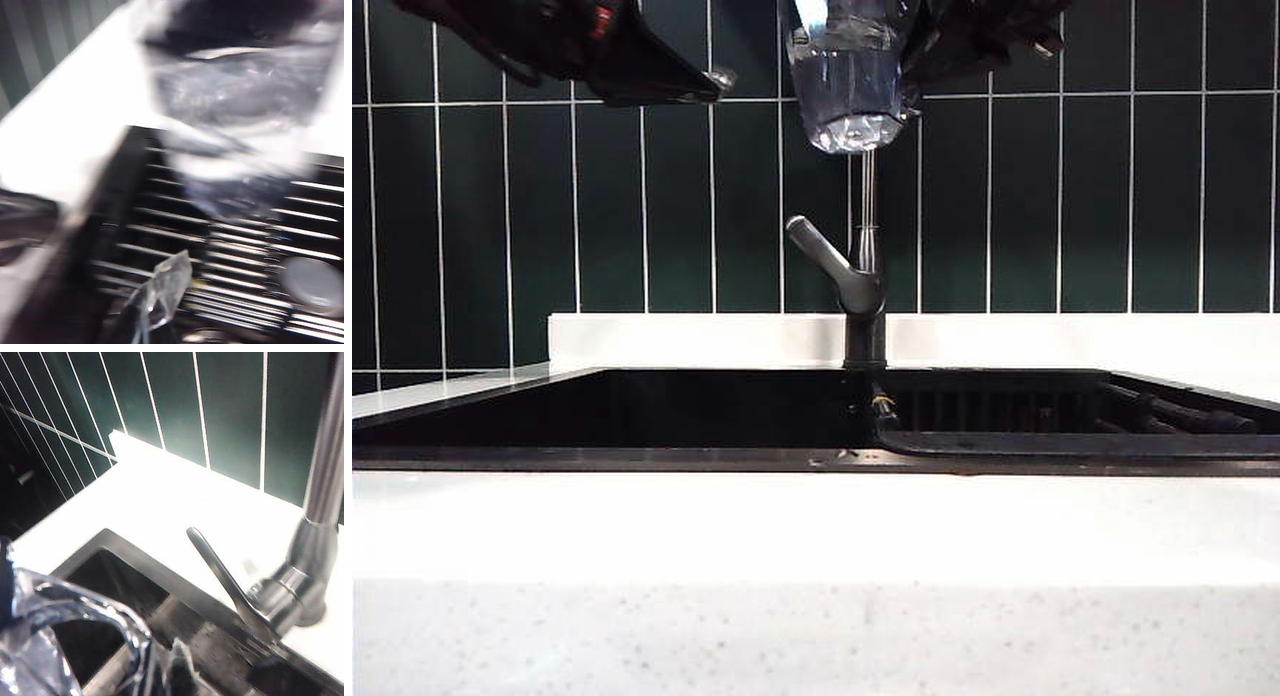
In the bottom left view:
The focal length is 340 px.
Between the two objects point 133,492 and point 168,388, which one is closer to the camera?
point 168,388

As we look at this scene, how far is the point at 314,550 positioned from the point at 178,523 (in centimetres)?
22.6

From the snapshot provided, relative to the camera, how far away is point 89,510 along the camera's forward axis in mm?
494

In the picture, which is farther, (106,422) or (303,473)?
(106,422)

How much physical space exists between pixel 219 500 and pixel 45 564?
23.6 centimetres

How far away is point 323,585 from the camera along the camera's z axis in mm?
276

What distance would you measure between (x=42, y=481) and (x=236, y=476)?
77.4cm

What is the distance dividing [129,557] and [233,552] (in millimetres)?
128

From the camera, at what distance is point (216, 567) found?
0.25 metres

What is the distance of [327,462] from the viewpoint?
0.19 metres

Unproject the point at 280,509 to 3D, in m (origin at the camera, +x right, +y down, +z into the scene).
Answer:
(0.121, -0.016, 0.366)

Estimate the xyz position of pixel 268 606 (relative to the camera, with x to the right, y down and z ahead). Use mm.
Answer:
(73, 62, 250)

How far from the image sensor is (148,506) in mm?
479

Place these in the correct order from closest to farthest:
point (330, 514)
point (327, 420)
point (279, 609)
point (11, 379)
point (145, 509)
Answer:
point (327, 420) → point (330, 514) → point (279, 609) → point (145, 509) → point (11, 379)

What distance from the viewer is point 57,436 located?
69.9 centimetres

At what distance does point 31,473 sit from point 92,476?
0.37 m

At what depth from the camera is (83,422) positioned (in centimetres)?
58.2

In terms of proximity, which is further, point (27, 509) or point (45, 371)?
point (27, 509)

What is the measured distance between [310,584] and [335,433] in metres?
0.13

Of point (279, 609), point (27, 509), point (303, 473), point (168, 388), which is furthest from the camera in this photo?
point (27, 509)

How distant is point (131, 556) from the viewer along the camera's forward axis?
0.42m

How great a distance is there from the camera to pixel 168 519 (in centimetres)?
45.6

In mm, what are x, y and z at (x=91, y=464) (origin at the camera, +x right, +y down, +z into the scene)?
(-159, -117, 677)
